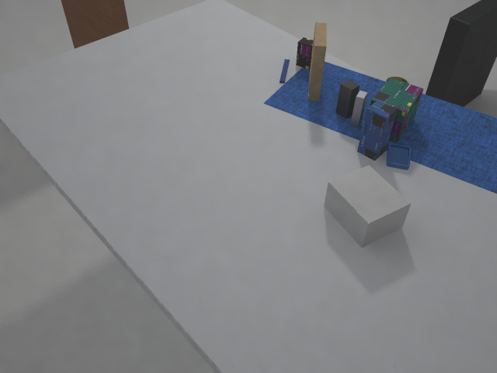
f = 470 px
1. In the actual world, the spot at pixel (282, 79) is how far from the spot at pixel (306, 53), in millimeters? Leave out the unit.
105
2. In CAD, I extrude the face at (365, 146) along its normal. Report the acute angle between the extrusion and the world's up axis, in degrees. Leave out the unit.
90
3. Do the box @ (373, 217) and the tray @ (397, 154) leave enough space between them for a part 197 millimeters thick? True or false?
false
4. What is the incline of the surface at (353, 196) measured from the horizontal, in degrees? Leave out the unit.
0
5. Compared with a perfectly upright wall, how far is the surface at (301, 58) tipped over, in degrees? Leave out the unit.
0
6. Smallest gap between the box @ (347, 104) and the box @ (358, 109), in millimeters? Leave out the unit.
14
